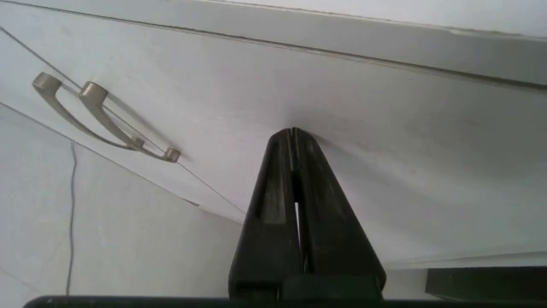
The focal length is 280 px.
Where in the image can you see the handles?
(96,113)

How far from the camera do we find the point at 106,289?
37.40 inches

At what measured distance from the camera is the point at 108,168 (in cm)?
107.5

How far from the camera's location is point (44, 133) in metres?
1.198
